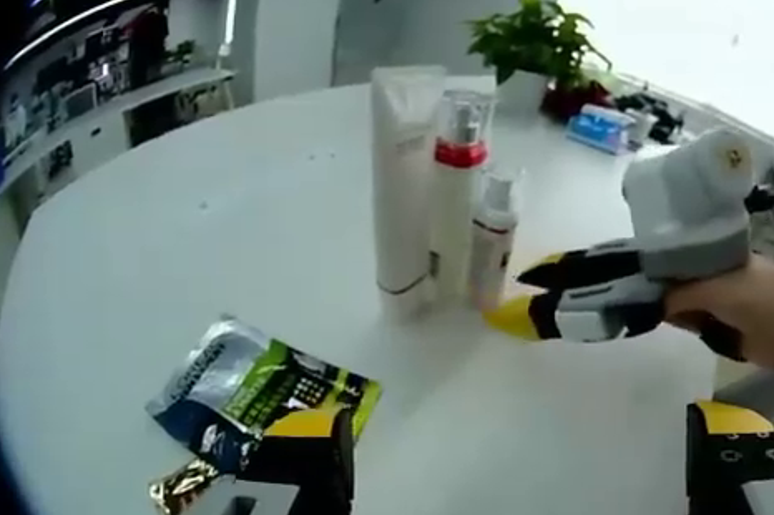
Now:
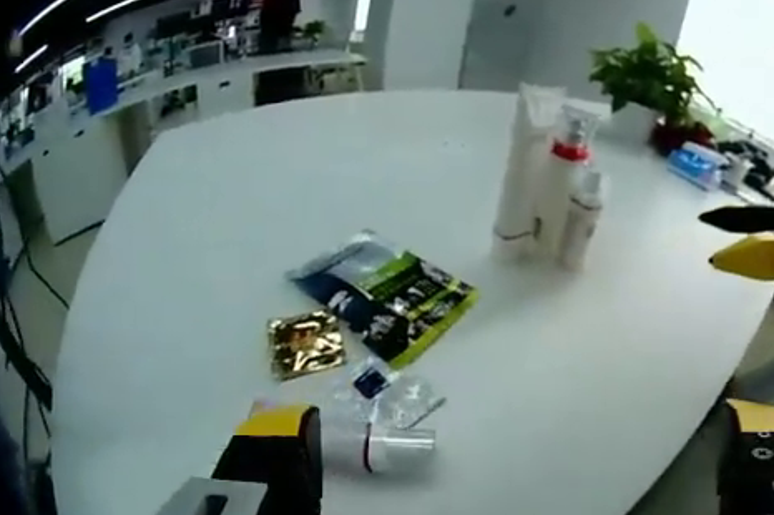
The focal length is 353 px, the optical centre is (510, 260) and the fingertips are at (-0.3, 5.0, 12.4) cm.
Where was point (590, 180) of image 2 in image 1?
[496, 191]
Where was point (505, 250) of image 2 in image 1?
[398, 305]
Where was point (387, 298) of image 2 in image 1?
[265, 425]
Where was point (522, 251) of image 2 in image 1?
[419, 301]
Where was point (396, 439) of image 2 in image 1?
out of view
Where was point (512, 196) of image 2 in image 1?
[392, 232]
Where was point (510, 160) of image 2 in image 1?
[375, 185]
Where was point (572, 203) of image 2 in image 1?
[476, 227]
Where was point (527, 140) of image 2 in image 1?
[394, 150]
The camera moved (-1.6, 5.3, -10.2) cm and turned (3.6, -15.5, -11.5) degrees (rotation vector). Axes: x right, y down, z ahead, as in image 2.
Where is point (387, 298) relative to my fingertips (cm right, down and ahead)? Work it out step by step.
In image 1: (265, 425)
Lens distortion: too large to triangulate
Estimated depth ≈ 29.9 cm
Right of the camera ≈ -10.9 cm
Down from the camera ≈ 3.4 cm
From the fingertips = (right, down, depth) − fingertips = (-10.9, 3.4, 29.9) − (-0.3, 5.0, 12.4) = (-10.6, -1.6, 17.5) cm
Between the fingers? no
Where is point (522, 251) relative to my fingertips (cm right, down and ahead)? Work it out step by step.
In image 1: (419, 301)
Lens distortion: small
With the camera's turn undone = (419, 301) rotated by (-3.6, 15.5, 11.5) degrees = (507, 313)
Shift in y = 313 − 251 = 62 px
Pixels from centre = 313 − 260 = 53 px
Depth = (focal length × move down − pixels from centre × move ahead) ÷ shift = (353 × 5.3 − 53 × (-10.2)) ÷ 62 = (1870.9 − (-540.6)) ÷ 62 = 2411.5 ÷ 62 = 38.9 cm
Right of the camera = (x − centre x) × depth ÷ focal length = (522 − 510) × 38.9 ÷ 353 = 1.3 cm
Down from the camera = (y − centre y) × depth ÷ focal length = (251 − 260) × 38.9 ÷ 353 = -1.0 cm
From the fingertips = (right, down, depth) − fingertips = (1.3, -1.0, 38.9) − (-0.3, 5.0, 12.4) = (1.6, -6.0, 26.5) cm
Between the fingers? no
